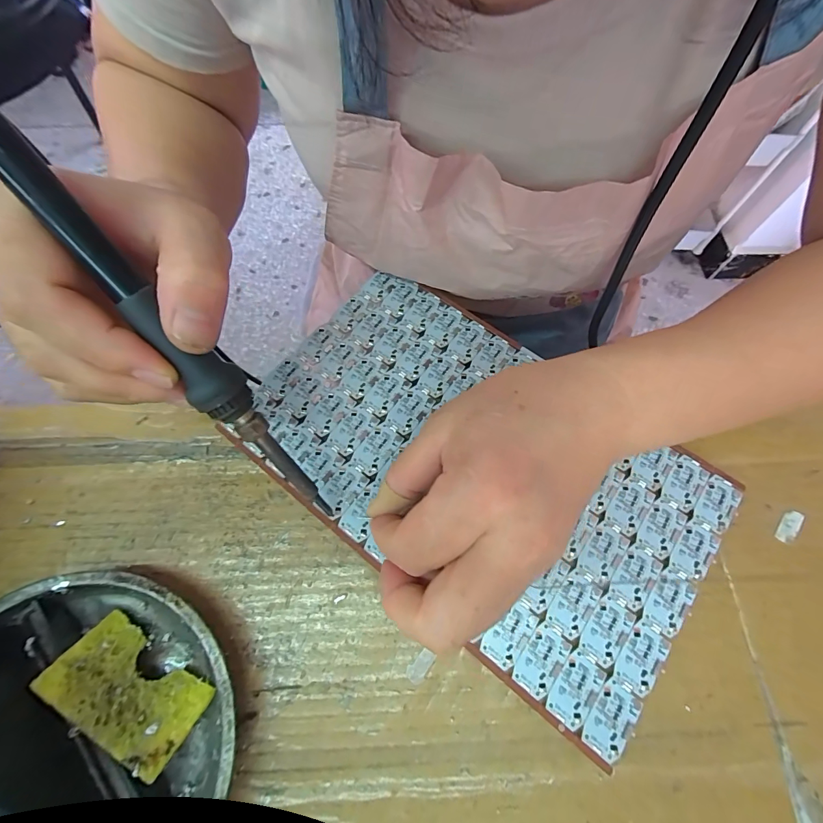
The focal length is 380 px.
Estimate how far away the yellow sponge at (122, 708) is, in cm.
16.2
